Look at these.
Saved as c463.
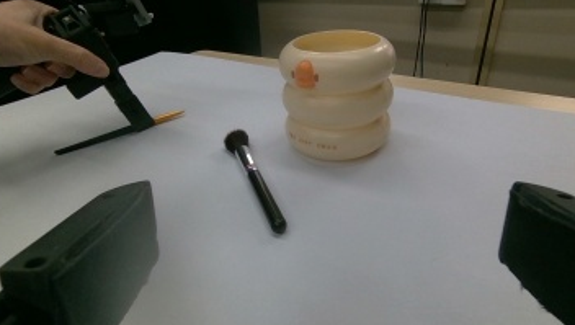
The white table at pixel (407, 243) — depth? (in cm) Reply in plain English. The picture puts the white table at pixel (407, 243) at a depth of 23.6 centimetres.
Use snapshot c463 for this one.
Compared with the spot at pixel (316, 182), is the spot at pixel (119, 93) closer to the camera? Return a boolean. False
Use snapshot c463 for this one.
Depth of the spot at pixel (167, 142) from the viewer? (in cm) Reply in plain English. The estimated depth of the spot at pixel (167, 142) from the camera is 39.2 centimetres.
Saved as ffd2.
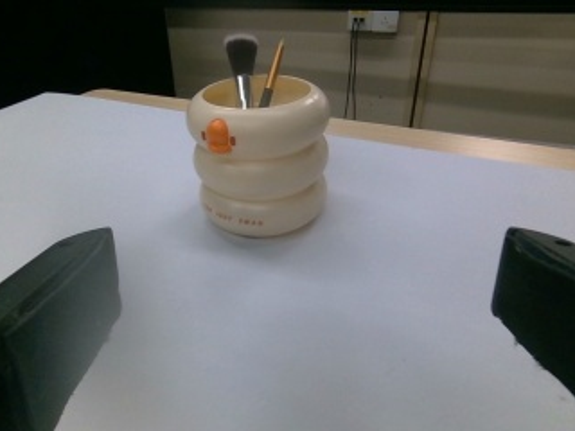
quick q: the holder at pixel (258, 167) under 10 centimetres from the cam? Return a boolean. False
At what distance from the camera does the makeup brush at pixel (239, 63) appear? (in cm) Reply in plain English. The distance between the camera and the makeup brush at pixel (239, 63) comes out to 29.3 centimetres.
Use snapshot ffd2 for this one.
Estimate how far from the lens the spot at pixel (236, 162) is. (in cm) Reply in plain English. The range from the camera to the spot at pixel (236, 162) is 25.7 centimetres.
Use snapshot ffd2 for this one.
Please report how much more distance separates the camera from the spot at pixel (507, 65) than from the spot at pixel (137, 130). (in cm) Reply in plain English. The distance from the camera to the spot at pixel (507, 65) exceeds that to the spot at pixel (137, 130) by 84.0 centimetres.
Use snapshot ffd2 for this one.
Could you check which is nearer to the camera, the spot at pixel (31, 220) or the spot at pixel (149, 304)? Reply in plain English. Weighing the spot at pixel (31, 220) against the spot at pixel (149, 304) for camera distance, the nearer is the spot at pixel (149, 304).
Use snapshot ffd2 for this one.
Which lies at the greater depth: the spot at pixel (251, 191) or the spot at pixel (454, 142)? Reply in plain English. Comparing how far the spot at pixel (251, 191) and the spot at pixel (454, 142) are from the camera, the farther is the spot at pixel (454, 142).
